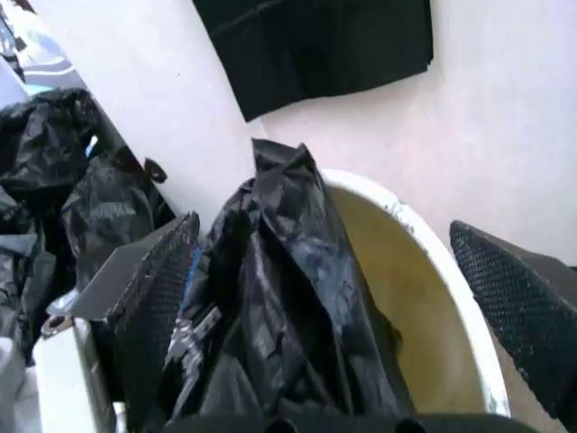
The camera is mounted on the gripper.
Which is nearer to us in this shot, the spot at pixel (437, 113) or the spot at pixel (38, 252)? spot at pixel (437, 113)
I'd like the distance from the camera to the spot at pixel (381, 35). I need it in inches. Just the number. 14.6
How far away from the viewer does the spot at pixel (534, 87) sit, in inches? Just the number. 14.6
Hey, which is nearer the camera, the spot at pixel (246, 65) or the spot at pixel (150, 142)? spot at pixel (246, 65)
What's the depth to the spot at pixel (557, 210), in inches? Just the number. 17.9
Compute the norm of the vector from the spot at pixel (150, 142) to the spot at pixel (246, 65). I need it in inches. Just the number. 15.0
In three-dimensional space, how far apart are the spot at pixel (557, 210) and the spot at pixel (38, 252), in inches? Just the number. 40.4
